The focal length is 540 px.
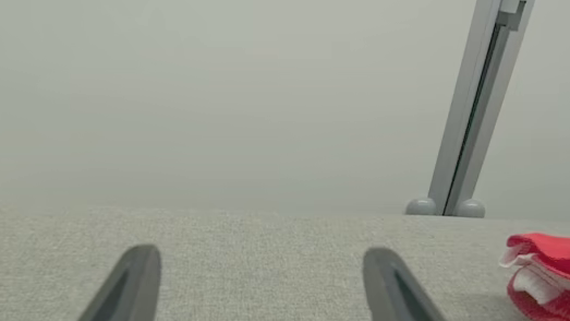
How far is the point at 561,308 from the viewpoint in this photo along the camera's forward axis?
0.819 feet

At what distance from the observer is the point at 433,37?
26.30 inches

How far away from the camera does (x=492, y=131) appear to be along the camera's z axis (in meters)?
0.72

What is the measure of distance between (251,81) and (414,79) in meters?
0.20

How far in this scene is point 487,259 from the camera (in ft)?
1.21

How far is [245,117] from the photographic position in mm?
694

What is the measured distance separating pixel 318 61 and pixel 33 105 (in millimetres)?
362

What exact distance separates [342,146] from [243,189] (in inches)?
5.74

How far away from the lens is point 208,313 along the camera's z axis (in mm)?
289

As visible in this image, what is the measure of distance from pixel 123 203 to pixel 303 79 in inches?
11.68

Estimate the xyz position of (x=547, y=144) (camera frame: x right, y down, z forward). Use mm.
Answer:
(354, -20, 726)

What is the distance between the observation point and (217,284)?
1.042ft

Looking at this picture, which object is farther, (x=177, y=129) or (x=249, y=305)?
(x=177, y=129)

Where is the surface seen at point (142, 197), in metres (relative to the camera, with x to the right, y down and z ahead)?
(-0.195, 0.051, 0.730)

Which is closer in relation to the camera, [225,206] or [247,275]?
[247,275]

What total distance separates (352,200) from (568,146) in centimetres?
29.8

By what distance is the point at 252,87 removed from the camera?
0.68 m

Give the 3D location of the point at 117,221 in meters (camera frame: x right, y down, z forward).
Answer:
(-0.125, 0.046, 0.396)

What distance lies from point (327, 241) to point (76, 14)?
1.443ft

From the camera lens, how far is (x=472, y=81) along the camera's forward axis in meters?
0.69
